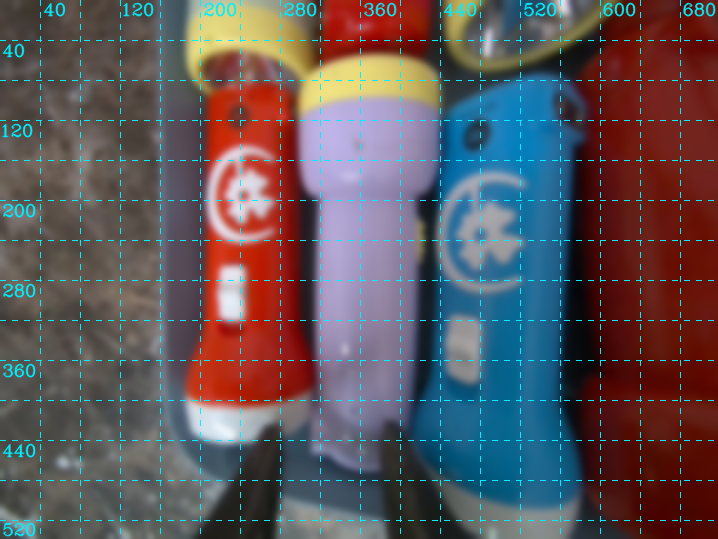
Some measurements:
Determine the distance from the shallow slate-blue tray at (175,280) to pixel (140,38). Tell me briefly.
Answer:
Just about 12.8 cm.
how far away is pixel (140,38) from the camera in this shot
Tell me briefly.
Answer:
Approximately 14.3 cm.
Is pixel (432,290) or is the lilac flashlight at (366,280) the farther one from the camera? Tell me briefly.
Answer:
I'd go with pixel (432,290).
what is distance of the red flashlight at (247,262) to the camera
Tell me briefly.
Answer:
That's 10.1 cm.
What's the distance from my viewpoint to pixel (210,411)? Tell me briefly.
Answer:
Looks like 9.5 cm.
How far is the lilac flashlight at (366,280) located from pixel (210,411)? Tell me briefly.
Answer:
Roughly 6.5 cm in a straight line.
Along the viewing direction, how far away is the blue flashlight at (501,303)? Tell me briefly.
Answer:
About 8.8 cm from the camera.
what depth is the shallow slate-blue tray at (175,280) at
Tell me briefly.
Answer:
Looks like 10.4 cm.
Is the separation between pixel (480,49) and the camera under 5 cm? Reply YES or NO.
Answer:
NO
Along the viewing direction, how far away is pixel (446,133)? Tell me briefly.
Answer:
10.0 cm.
